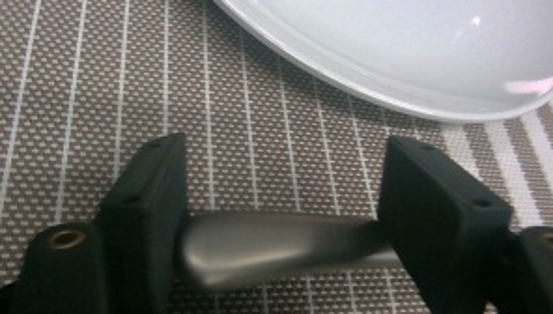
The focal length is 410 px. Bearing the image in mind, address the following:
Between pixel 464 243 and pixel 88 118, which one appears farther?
pixel 88 118

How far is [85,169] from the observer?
0.332 feet

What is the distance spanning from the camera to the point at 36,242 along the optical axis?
0.200 ft

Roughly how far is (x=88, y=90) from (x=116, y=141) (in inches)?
0.69

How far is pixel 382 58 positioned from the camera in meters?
0.16

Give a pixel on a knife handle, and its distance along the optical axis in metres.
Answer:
[273,249], 0.085 metres

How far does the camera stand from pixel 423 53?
0.548ft

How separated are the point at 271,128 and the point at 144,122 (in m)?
0.04

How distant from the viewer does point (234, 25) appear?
14.1 cm

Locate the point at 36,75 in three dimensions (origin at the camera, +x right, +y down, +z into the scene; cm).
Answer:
(-6.6, -2.2, 10.7)

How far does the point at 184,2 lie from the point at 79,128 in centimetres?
6.0

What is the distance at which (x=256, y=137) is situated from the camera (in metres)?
0.12

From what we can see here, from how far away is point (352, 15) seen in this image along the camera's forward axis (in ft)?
0.53

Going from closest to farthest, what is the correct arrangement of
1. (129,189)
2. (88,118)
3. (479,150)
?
1. (129,189)
2. (88,118)
3. (479,150)

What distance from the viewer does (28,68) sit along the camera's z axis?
10.7 cm

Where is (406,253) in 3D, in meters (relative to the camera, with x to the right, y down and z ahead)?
(0.027, 0.020, 0.088)

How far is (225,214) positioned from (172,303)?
0.03 meters

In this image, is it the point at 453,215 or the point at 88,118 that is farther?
the point at 88,118
